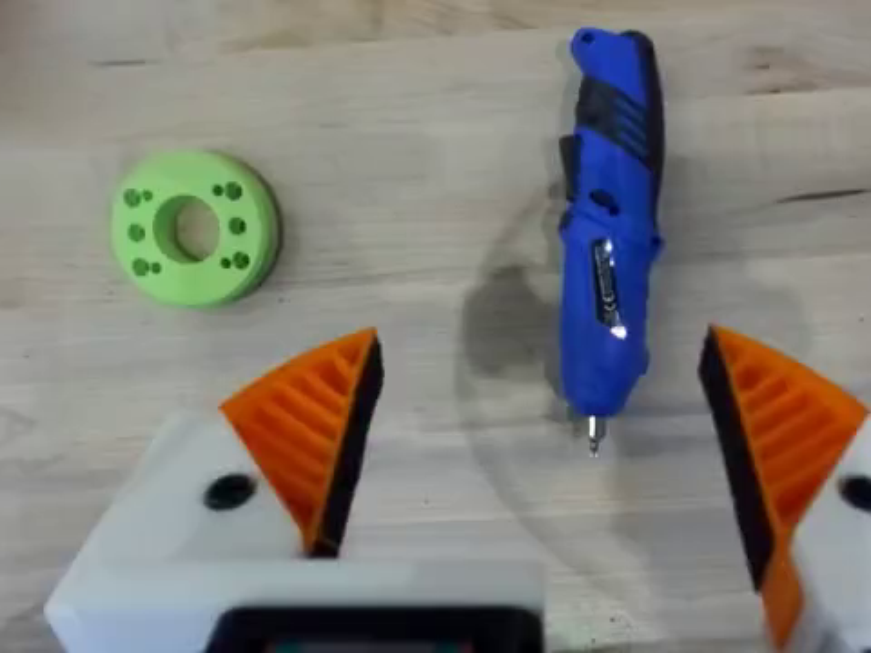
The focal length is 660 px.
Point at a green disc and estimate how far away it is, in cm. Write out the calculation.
Location: (178, 178)
Endpoints: (111, 228), (276, 228)
Apparent size = 276 - 111 = 165 px
True size ≈ 9.1 cm
Distance = focal length · true size / apparent size = 660 · 9.1 / 165 = 36.4 cm
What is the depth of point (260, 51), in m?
0.377
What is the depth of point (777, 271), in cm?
38.0
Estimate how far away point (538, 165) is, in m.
0.378
